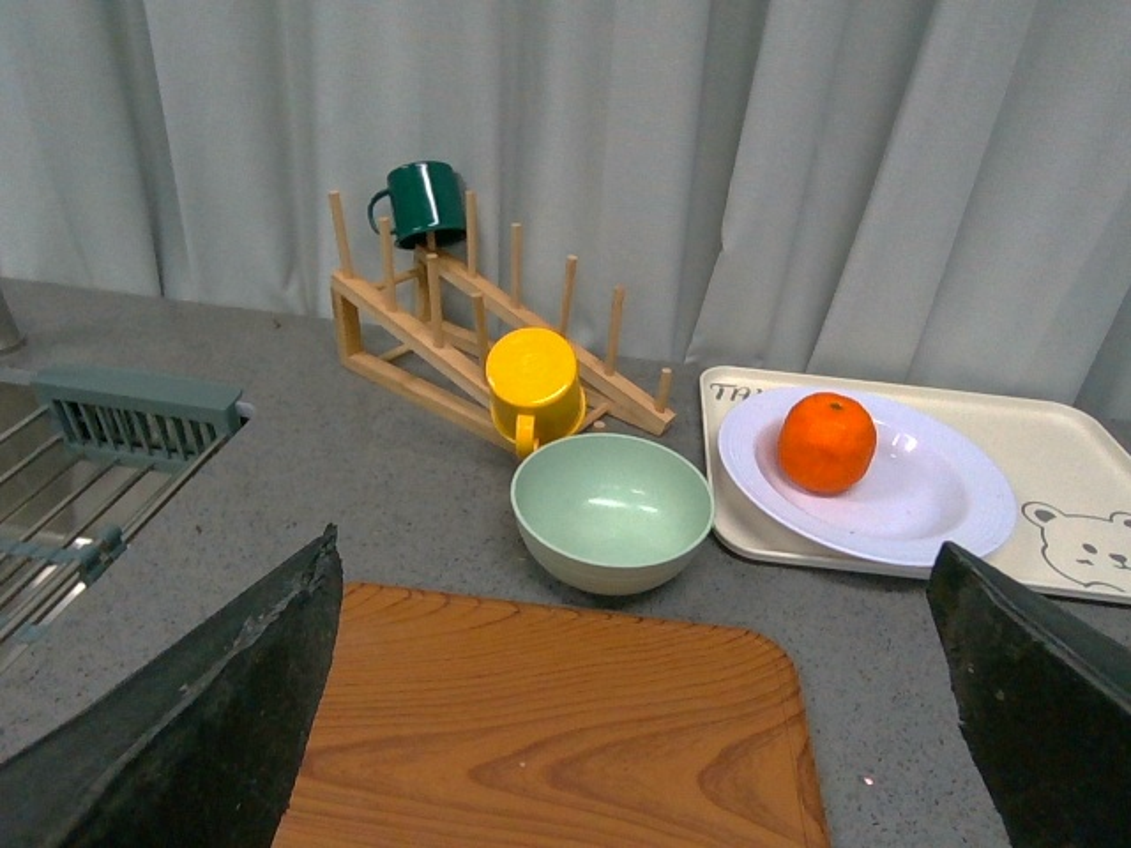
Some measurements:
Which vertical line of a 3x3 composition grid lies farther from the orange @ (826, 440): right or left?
Left.
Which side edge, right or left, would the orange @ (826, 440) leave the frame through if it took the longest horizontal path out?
Left.
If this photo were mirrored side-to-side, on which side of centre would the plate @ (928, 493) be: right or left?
Left.
